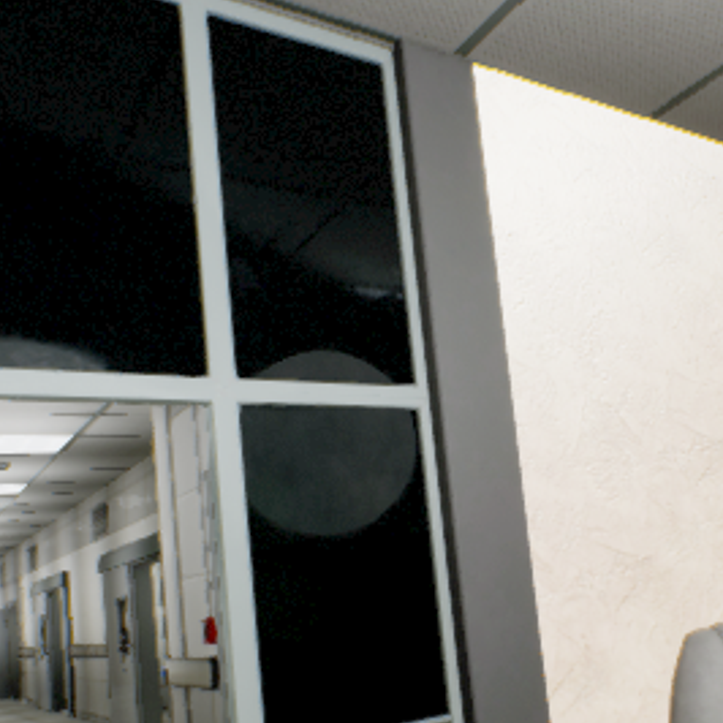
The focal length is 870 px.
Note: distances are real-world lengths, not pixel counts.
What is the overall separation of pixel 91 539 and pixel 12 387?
1192 cm

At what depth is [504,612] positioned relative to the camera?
2786 mm

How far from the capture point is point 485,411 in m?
2.98

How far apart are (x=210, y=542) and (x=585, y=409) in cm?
256

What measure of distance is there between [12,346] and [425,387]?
1.22 meters

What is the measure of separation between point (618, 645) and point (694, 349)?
1.36m

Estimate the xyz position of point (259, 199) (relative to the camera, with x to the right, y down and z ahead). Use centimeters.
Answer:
(-29, -49, 294)

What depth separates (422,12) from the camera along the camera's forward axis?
311cm

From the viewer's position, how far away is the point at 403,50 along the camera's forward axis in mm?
3249

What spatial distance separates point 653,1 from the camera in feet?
10.0

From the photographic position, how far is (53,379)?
8.12 feet

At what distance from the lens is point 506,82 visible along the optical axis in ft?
11.4

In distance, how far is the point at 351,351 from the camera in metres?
2.93

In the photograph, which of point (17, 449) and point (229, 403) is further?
point (17, 449)

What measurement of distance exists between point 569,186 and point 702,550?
1574 millimetres

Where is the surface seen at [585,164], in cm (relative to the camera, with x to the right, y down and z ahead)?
(94, -79, 358)

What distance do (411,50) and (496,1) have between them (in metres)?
0.35

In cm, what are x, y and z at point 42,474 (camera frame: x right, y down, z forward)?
(-372, 146, 1135)

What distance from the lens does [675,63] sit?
11.2 ft
